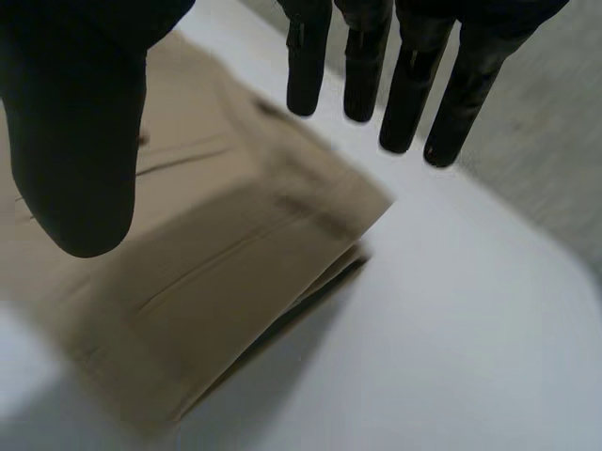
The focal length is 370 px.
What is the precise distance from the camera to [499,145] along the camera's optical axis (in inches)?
23.20

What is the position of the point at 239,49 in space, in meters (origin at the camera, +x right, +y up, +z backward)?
(-0.091, 0.269, -0.573)

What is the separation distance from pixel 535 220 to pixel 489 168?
11.4 centimetres

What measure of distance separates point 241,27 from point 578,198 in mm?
606

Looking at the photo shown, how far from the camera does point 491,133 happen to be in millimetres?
589

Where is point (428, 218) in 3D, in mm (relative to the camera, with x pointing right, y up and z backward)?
(173, 5, -491)

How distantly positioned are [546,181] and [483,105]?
155 millimetres

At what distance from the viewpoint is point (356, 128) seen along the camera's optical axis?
0.559m

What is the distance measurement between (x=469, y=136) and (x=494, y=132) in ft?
0.118

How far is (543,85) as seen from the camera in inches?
21.01

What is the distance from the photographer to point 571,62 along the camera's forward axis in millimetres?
510

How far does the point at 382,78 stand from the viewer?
2.063ft

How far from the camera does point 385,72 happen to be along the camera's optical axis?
0.623m

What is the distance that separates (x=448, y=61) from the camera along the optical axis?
576 mm

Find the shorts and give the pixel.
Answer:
[216,272]
